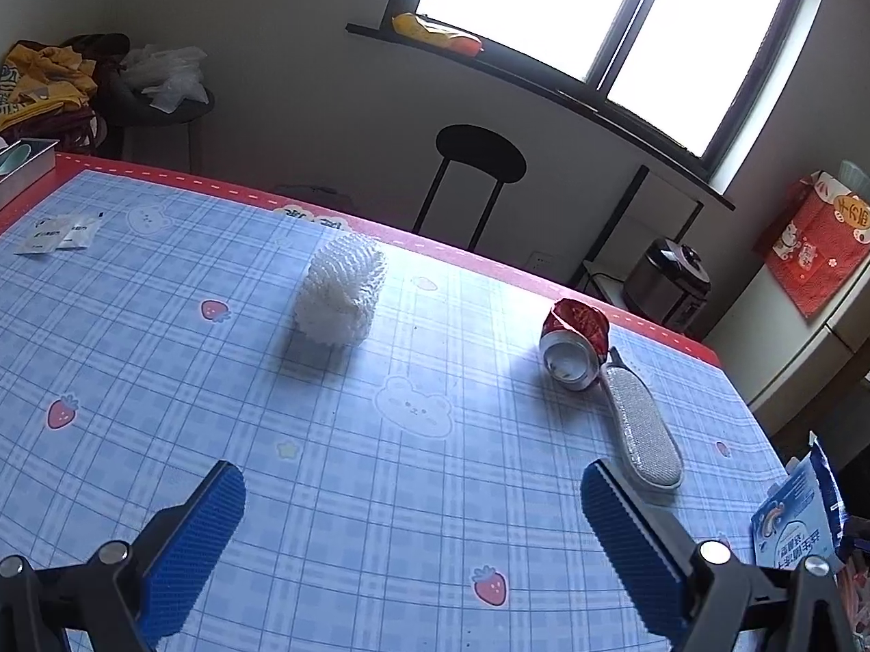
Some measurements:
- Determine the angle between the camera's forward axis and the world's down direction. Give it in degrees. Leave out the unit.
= 52
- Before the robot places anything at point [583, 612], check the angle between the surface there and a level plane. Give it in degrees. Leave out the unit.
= 0
